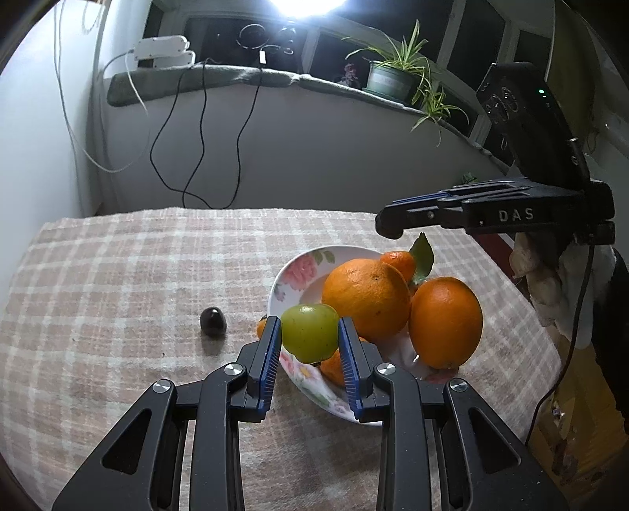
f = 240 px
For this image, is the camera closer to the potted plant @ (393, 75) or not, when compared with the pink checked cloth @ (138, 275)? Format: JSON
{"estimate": false}

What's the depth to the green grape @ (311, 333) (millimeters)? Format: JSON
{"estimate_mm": 111}

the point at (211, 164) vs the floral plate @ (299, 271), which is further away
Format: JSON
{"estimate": "point at (211, 164)"}

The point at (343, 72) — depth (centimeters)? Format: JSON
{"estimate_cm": 98.8}

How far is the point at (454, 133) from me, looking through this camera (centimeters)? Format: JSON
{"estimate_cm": 62.6}

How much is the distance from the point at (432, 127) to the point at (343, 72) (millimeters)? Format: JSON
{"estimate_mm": 739}

